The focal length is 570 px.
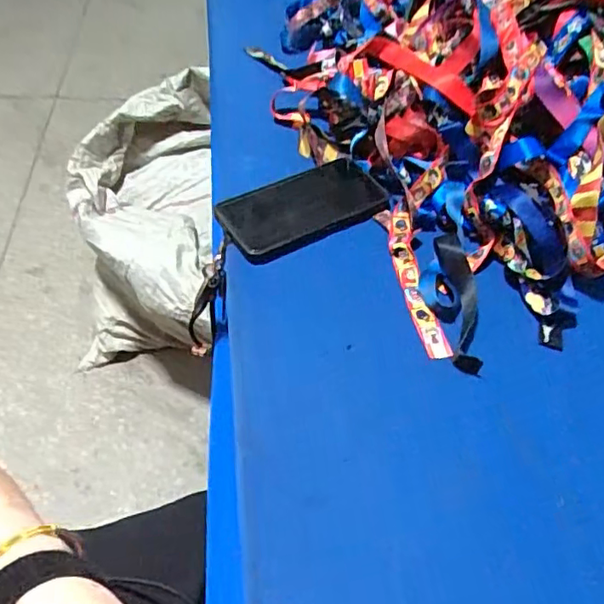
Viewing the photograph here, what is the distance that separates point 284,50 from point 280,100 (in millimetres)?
119

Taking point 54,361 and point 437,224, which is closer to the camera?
point 437,224

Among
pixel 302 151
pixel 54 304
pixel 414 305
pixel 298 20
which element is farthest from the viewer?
pixel 54 304

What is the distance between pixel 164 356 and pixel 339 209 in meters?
0.823

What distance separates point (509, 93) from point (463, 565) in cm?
43.5

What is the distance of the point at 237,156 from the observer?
71.9 centimetres

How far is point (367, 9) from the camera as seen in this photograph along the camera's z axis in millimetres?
773

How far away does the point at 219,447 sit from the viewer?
57.4 centimetres

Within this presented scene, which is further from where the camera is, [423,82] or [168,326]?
[168,326]

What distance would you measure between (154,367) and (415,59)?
0.898m

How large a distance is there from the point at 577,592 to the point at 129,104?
110.8cm

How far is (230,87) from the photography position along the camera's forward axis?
0.792m

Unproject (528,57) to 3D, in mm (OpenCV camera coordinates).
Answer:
(231, -249, 580)

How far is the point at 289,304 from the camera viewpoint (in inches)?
19.66

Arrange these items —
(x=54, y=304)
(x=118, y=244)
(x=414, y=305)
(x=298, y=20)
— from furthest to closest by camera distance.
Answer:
(x=54, y=304) → (x=118, y=244) → (x=298, y=20) → (x=414, y=305)

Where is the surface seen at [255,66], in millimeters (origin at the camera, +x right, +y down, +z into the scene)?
(-59, -301, 720)

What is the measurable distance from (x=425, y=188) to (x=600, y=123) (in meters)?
0.169

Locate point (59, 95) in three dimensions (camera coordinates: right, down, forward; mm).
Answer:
(-789, -670, 1819)

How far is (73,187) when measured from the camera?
1.181 metres

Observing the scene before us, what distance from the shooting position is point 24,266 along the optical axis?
141.1 cm

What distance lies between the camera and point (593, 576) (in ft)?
1.487

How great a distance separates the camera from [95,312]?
126.1cm

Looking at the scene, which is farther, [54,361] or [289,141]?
[54,361]
